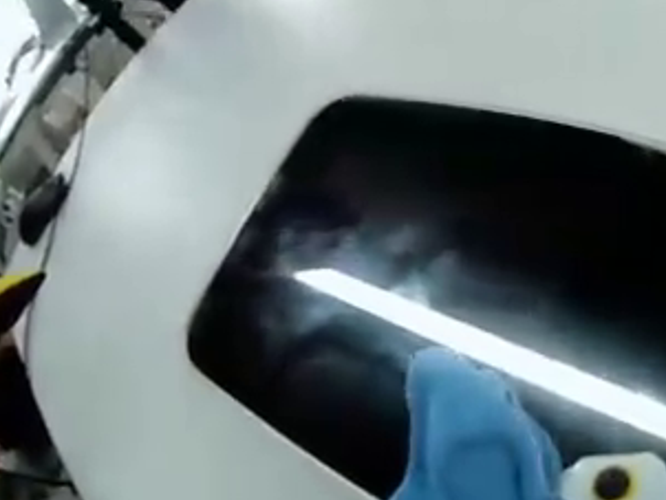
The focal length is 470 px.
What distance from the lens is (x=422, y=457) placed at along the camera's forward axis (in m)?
0.107

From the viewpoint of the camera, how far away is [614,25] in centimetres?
19.0

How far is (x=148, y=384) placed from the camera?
0.244 m

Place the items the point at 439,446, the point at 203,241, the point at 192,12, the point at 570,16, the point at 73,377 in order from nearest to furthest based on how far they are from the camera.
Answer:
the point at 439,446 < the point at 570,16 < the point at 203,241 < the point at 73,377 < the point at 192,12

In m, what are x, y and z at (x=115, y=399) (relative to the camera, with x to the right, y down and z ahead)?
(-0.141, 0.083, 0.259)

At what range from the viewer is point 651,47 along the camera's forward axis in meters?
0.171

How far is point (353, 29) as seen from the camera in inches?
11.89

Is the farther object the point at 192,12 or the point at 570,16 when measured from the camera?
the point at 192,12

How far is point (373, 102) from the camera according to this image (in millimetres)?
236

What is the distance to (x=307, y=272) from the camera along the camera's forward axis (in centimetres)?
20.2

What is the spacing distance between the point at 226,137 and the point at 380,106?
0.424 feet

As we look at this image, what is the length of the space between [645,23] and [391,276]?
0.605 feet

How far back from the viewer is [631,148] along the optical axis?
0.485 ft

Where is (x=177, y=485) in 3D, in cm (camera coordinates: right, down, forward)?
(-8.4, 10.8, 20.1)

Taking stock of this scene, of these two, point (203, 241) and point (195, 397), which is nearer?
point (195, 397)

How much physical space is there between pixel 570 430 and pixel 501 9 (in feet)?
0.765

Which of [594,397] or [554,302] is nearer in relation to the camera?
[594,397]

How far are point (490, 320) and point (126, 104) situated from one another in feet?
1.746

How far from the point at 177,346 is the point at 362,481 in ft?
0.453

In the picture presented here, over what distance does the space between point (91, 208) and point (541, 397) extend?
436mm

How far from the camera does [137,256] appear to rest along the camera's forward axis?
1.022ft

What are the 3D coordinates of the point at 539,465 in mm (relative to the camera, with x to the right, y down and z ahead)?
(48, 51, 94)

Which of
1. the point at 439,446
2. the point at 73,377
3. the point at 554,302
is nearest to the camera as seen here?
the point at 439,446
